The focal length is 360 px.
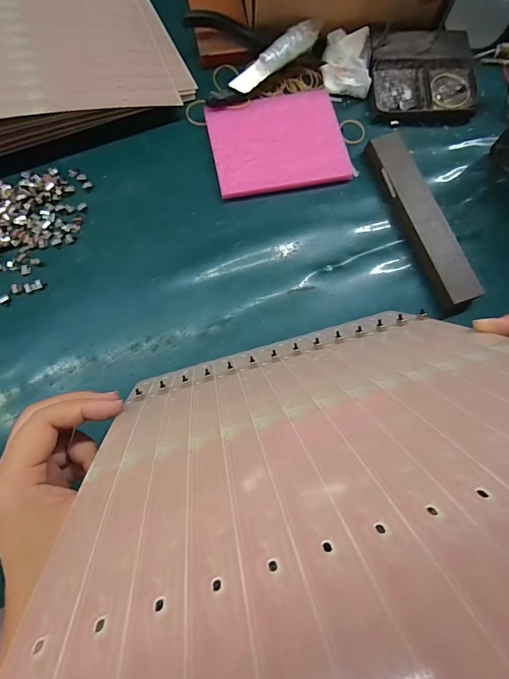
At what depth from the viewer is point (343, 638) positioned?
0.085 meters

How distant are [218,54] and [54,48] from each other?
0.169 m

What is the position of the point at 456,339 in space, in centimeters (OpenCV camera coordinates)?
(12.6, 0.0, 22.2)

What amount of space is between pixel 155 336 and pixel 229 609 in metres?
0.261

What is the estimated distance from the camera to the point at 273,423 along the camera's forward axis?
0.582 ft

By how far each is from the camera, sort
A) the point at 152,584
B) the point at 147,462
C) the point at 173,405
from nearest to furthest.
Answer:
the point at 152,584 → the point at 147,462 → the point at 173,405

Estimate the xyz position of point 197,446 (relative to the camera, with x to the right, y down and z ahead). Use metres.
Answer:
(-0.028, 0.052, 0.175)

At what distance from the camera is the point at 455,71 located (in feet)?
1.306

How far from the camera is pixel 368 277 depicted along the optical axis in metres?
0.348

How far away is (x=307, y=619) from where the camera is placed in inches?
3.55

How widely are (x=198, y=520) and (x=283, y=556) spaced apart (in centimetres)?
3.5

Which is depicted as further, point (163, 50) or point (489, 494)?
point (163, 50)

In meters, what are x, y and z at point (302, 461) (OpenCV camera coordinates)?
(0.019, 0.049, 0.145)

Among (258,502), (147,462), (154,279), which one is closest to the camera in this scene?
(258,502)

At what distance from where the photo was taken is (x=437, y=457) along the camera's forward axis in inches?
5.10

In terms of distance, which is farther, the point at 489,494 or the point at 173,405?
the point at 173,405

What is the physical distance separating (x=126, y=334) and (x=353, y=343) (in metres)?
0.203

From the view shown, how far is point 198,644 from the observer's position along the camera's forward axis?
9.0 cm

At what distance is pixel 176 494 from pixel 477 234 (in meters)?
0.388

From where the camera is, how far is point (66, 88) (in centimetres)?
34.9

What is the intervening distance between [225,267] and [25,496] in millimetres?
238

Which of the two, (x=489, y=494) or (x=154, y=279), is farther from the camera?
(x=154, y=279)

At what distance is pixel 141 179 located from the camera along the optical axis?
368mm
